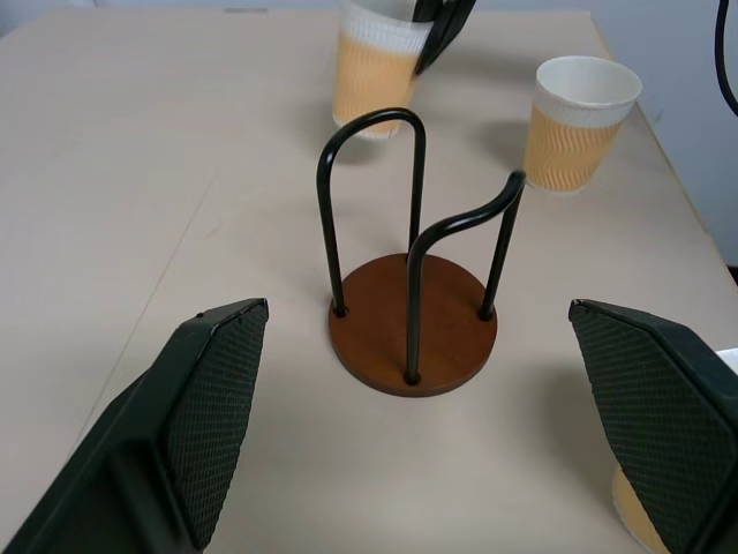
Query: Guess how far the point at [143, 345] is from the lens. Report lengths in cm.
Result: approximately 29.5 cm
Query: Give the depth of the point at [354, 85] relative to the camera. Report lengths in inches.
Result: approximately 13.0 in
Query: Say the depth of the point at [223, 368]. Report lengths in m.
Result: approximately 0.077 m
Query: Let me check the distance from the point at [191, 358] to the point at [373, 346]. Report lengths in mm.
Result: approximately 210 mm
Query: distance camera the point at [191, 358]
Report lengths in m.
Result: approximately 0.069 m
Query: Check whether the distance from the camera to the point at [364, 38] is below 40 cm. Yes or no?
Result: yes
